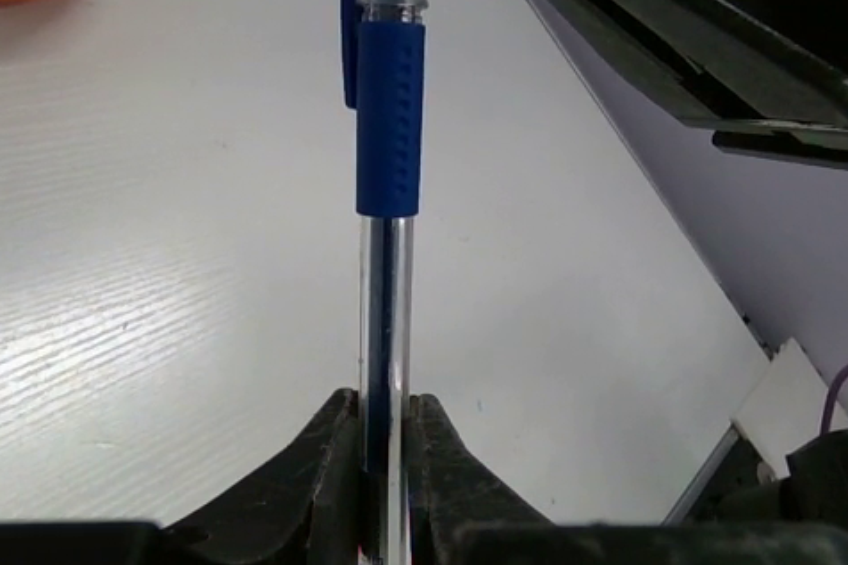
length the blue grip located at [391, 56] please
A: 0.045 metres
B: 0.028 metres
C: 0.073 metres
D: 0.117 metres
B
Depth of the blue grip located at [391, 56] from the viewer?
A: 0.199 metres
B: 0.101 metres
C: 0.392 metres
B
